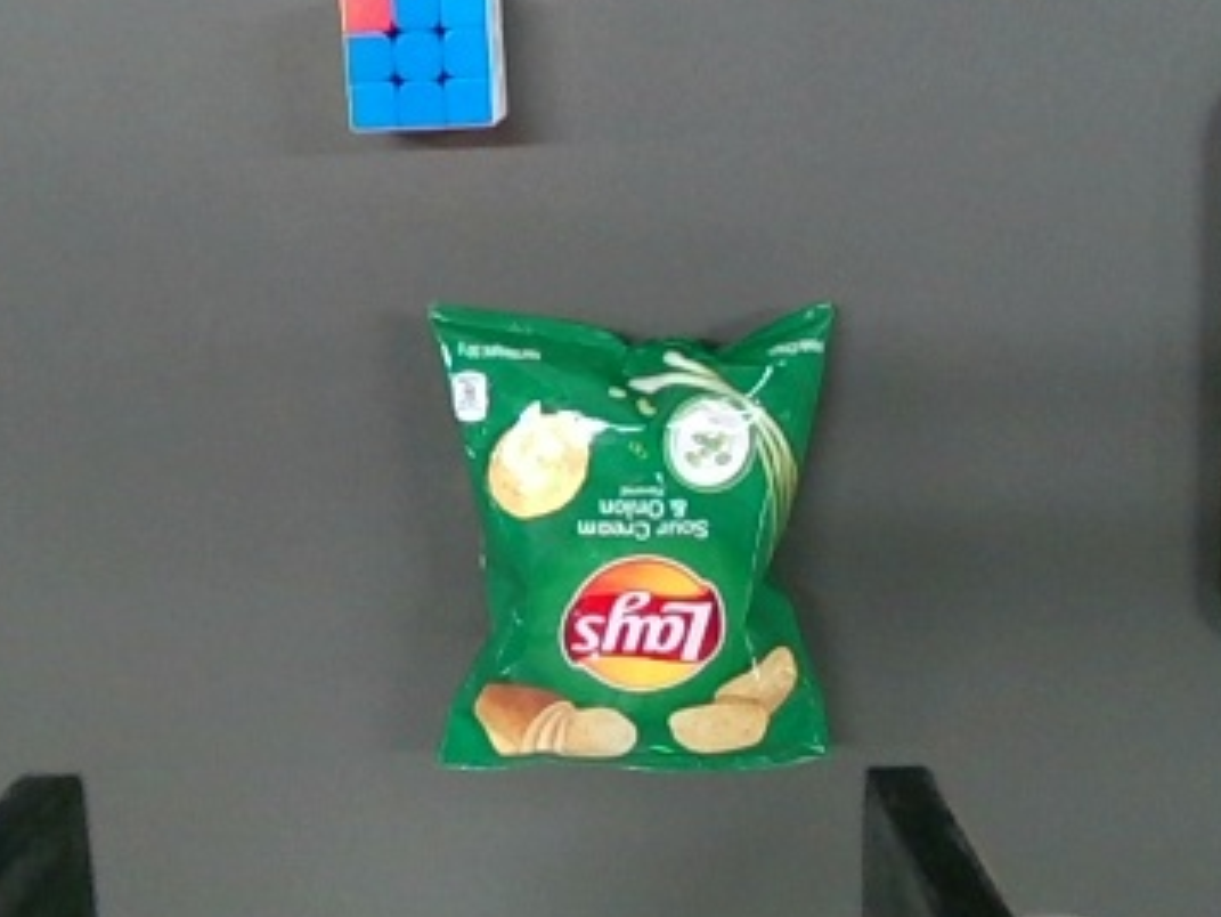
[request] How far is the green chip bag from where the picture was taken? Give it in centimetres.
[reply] ~53.2 cm.
